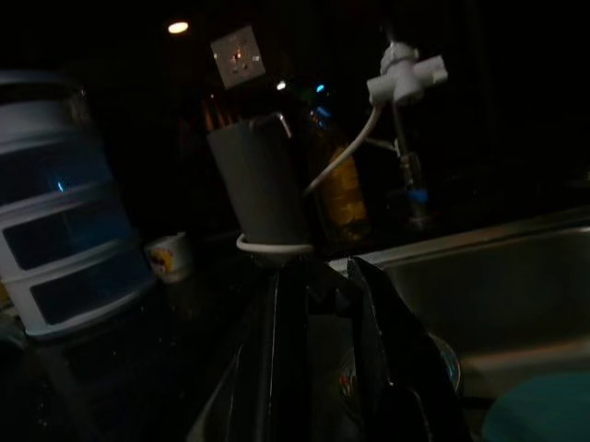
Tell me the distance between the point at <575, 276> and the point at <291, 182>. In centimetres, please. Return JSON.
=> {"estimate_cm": 41.2}
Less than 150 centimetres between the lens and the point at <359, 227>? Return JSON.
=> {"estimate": true}
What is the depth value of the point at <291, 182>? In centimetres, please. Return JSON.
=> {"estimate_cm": 59.5}
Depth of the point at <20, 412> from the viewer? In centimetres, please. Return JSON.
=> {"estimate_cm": 37.2}
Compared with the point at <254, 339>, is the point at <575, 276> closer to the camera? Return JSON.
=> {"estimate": false}
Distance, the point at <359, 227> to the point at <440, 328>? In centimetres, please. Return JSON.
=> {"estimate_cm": 19.6}
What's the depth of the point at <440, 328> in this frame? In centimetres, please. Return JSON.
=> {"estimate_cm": 55.2}
